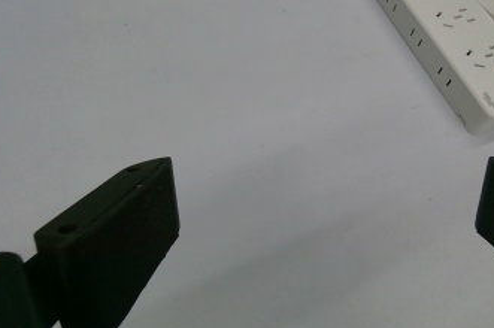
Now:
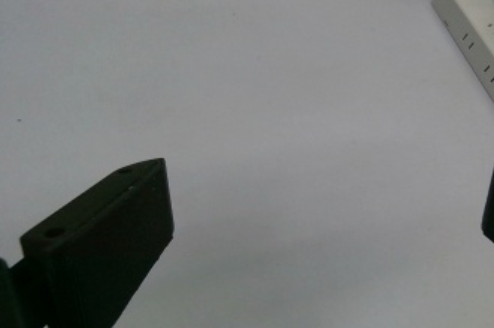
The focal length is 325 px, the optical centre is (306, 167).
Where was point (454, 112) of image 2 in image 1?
[377, 89]
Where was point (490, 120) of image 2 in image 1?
[419, 90]
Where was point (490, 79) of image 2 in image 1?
[417, 43]
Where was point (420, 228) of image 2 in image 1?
[336, 230]
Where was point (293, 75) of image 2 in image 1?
[193, 82]
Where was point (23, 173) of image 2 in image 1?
out of view
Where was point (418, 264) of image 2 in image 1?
[334, 271]
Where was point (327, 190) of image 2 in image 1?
[232, 206]
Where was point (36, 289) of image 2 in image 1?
on the gripper
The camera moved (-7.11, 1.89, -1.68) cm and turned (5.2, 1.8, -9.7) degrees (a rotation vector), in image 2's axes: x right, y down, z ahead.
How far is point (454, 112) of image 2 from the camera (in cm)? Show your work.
In image 1: (377, 89)
Lens distortion: small
With the camera's turn undone = (377, 89) rotated by (-5.2, -1.8, 9.7) degrees = (375, 132)
Disparity in x = 375 − 454 = -79 px
Pixels from centre = 375 − 306 = 69 px
Depth = (focal length × move right − pixels from centre × move ahead) / disparity = (325 × (-7.11) − 69 × (-1.68)) / (-79) = (-2310.75 − (-115.92)) / (-79) = -2194.83 / (-79) = 27.8 cm
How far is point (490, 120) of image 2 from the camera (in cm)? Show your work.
In image 1: (419, 90)
Lens distortion: small
With the camera's turn undone = (419, 90) rotated by (-5.2, -1.8, 9.7) degrees = (415, 140)
Disparity in x = 415 − 490 = -75 px
Pixels from centre = 415 − 306 = 109 px
Depth = (focal length × move right − pixels from centre × move ahead) / disparity = (325 × (-7.11) − 109 × (-1.68)) / (-75) = (-2310.75 − (-183.12)) / (-75) = -2127.63 / (-75) = 28.4 cm
